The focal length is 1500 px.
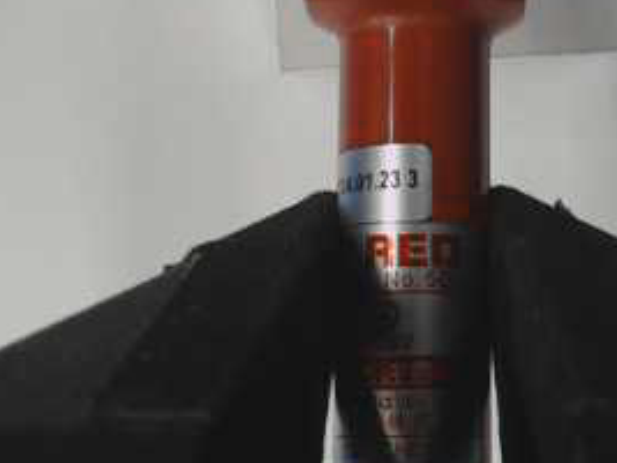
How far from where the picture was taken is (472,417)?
154 mm

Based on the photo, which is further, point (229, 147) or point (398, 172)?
point (229, 147)

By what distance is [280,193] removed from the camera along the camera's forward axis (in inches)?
9.35

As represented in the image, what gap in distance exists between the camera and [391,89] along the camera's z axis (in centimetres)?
15.5

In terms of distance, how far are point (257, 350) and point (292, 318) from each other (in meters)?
0.02

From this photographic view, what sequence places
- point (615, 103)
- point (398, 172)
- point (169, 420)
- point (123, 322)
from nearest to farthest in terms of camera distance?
point (169, 420)
point (123, 322)
point (398, 172)
point (615, 103)

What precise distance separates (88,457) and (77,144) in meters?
0.16

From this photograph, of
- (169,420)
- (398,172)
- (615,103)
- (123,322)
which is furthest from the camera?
(615,103)

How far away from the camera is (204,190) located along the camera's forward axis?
0.24m

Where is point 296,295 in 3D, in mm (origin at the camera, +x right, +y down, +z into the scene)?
(-1, 5, 125)

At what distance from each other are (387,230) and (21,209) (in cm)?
10.1

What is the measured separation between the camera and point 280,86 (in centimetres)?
23.6

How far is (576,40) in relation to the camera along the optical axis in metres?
0.21

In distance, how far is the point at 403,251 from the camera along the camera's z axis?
6.06 inches

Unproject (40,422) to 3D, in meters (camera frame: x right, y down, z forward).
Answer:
(-0.015, 0.011, 0.088)

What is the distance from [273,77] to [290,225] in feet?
0.32

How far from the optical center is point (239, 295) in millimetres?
116

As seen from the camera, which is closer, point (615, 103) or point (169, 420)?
point (169, 420)

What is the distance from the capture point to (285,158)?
0.24 m

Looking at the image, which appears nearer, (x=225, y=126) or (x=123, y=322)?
(x=123, y=322)

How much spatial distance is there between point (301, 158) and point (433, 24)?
8.3 centimetres

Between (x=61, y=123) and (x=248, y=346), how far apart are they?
14.1cm

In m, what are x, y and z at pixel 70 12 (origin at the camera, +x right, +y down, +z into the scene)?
(-0.037, -0.034, 0.236)
